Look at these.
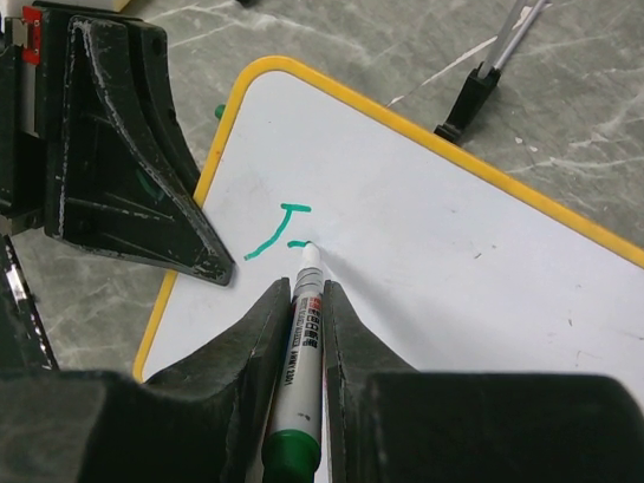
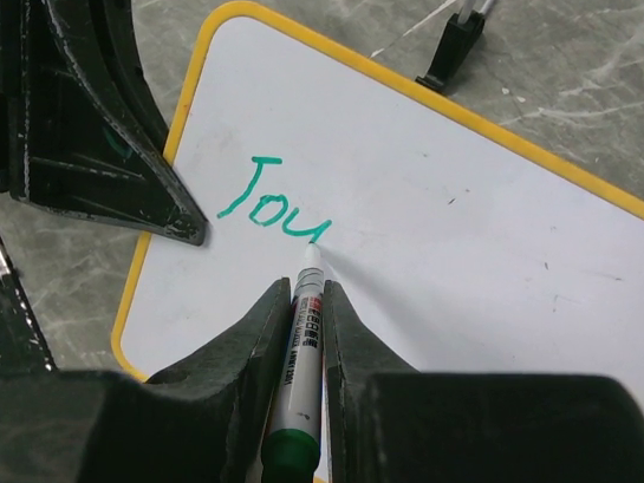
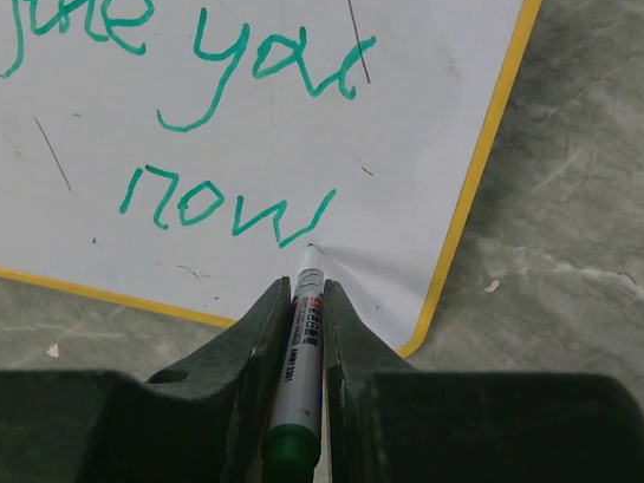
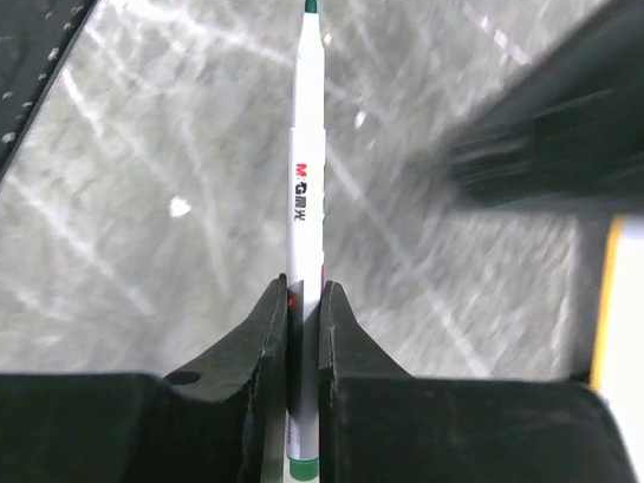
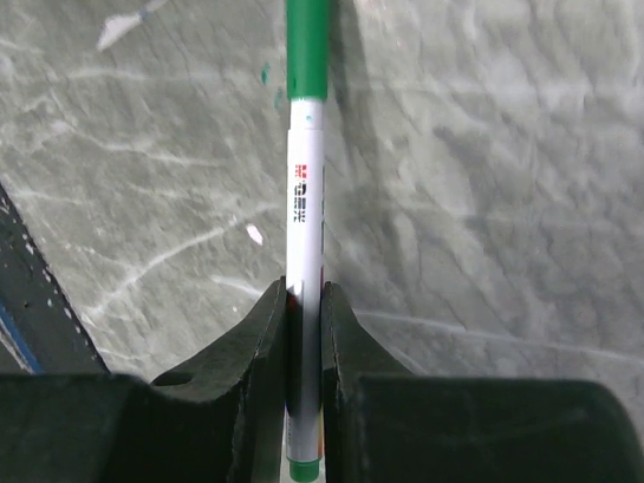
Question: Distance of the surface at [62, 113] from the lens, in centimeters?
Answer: about 19.1 cm

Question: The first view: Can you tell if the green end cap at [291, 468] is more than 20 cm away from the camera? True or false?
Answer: false

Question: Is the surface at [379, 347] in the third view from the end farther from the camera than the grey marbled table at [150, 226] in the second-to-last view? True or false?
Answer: false

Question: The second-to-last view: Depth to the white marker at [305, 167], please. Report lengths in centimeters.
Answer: about 12.2 cm

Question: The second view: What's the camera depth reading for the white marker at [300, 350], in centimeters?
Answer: about 10.9 cm

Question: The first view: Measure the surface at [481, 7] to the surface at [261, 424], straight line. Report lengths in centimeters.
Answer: about 32.5 cm

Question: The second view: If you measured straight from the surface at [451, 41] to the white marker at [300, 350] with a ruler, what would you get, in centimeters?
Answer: about 21.3 cm

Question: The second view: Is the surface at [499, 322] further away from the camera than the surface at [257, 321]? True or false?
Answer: true

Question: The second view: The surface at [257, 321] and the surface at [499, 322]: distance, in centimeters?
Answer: about 12.0 cm

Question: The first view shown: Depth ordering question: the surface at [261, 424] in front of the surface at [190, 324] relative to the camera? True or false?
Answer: true

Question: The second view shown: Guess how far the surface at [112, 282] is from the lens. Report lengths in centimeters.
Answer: about 33.2 cm

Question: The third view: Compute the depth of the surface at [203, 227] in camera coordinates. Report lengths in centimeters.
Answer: about 21.0 cm

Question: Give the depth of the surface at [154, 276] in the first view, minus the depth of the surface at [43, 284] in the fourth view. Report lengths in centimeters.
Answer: 11.6 cm

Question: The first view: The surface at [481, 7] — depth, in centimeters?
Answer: about 31.6 cm

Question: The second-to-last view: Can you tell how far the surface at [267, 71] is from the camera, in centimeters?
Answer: about 23.0 cm

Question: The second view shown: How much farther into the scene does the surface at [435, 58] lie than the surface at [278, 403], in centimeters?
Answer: about 17.5 cm

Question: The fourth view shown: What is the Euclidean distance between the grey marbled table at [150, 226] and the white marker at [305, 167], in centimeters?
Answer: about 13.5 cm

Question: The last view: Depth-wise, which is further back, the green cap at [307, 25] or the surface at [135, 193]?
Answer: the surface at [135, 193]

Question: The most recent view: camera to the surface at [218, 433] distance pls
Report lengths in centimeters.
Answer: about 5.3 cm

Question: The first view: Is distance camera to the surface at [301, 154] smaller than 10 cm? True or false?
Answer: false

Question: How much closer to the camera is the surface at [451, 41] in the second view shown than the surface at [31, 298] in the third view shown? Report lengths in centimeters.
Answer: 4.0 cm

